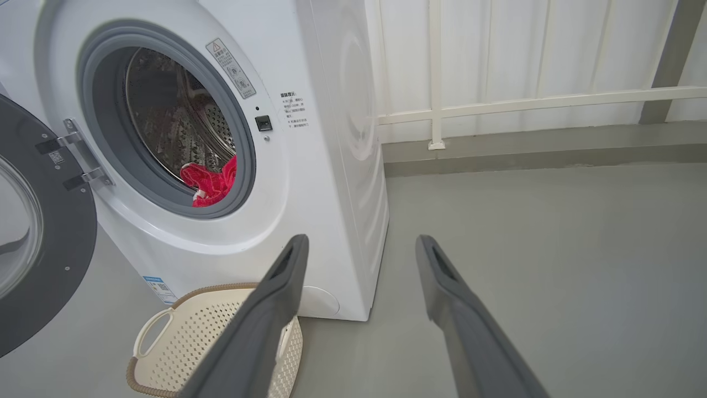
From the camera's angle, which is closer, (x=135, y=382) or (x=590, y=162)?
(x=135, y=382)

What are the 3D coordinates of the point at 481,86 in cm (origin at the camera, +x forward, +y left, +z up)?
(106.3, -51.7, 43.9)

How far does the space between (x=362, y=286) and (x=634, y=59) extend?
1186mm

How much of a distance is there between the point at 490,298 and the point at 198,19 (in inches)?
27.87

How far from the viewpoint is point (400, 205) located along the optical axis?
3.151 feet

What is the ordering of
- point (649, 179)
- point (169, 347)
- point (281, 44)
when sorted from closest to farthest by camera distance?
point (281, 44), point (169, 347), point (649, 179)

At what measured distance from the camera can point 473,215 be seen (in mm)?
840

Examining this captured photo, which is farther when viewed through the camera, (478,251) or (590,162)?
(590,162)

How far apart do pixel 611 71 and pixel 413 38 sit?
27.65 inches

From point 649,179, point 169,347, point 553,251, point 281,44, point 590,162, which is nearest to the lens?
point 281,44

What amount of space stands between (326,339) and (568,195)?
2.716 ft

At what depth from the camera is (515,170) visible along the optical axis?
102.0 cm

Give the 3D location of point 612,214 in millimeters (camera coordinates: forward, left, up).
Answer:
(710, -709, -47)

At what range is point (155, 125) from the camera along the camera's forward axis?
59.6cm

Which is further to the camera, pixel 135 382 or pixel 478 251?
pixel 478 251

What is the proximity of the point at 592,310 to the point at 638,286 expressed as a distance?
122mm

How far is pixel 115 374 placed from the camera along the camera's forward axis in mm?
587

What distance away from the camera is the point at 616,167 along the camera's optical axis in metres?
0.889

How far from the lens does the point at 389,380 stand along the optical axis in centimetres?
47.7

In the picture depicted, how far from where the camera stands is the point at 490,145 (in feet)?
3.616

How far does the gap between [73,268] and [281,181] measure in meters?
0.428

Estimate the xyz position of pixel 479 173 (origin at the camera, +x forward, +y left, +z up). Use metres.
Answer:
(1.054, -0.501, 0.092)

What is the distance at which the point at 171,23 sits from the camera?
0.349 meters
